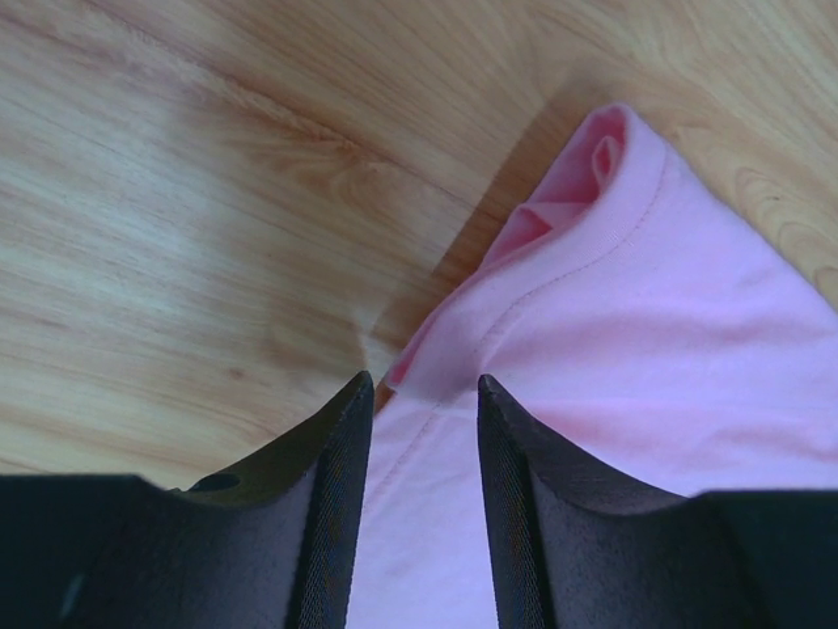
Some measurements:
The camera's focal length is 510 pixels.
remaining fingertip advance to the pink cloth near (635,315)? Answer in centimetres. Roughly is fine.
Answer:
Approx. 2 cm.
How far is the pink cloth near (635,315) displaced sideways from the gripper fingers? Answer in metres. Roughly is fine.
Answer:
Best guess: 0.07 m to the right.
